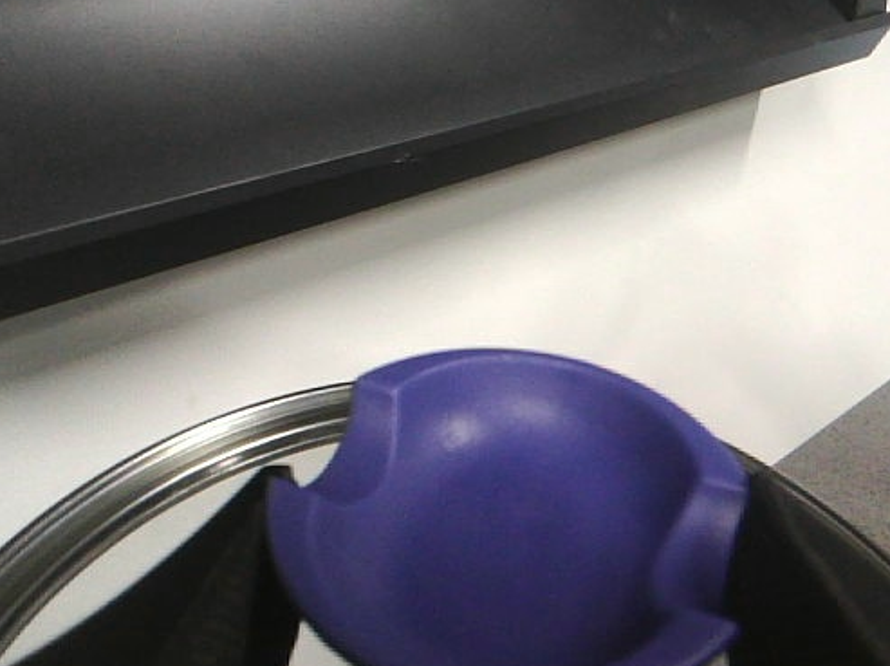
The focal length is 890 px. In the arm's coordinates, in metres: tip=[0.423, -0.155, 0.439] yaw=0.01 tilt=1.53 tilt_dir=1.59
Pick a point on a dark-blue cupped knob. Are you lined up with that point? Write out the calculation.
Dark-blue cupped knob: pixel (509, 542)
Going straight down, the gripper lands at: (517, 534)
Gap right in the picture ~ -0.001 m
Gap up in the picture ~ -0.005 m
Picture right, in the arm's axes = (cos(yaw), sin(yaw)) = (cos(0.01), sin(0.01)) = (1.000, 0.010)
Picture up, in the arm's axes = (-sin(yaw), cos(yaw)) = (-0.010, 1.000)
Move = gap right * picture right + gap up * picture up = -0.001 * (1.000, 0.010) + (-0.005) * (-0.010, 1.000) = (-0.001, -0.005) m
Target = tip + move = (0.423, -0.155) + (-0.001, -0.005) = (0.422, -0.160) m
Length of the move = sqrt((-0.001)**2 + (-0.005)**2) = 0.005 m
Lined up (within 0.02 m)? 0.005 < 0.02, so yes
